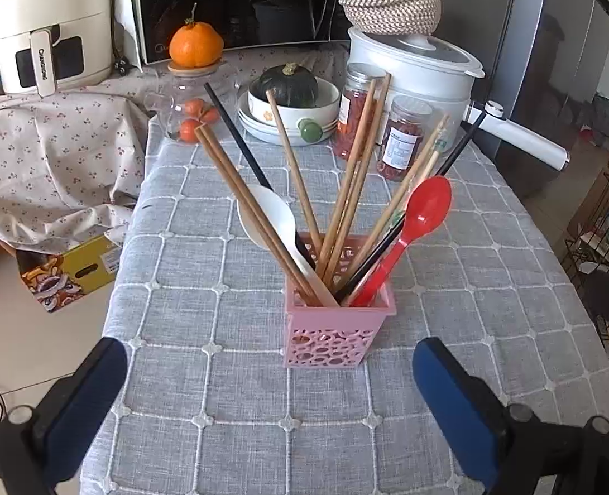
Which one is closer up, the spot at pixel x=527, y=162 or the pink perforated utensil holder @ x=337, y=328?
The pink perforated utensil holder @ x=337, y=328 is nearer the lens.
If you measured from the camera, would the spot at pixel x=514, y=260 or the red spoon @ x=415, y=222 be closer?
the red spoon @ x=415, y=222
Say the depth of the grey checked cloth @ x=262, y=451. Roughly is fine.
I'd say 24 cm.
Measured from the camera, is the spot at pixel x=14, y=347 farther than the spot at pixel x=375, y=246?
yes
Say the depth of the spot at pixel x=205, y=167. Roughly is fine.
Looks like 47 cm.
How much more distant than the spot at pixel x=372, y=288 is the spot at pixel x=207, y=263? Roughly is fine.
Something like 11 cm.
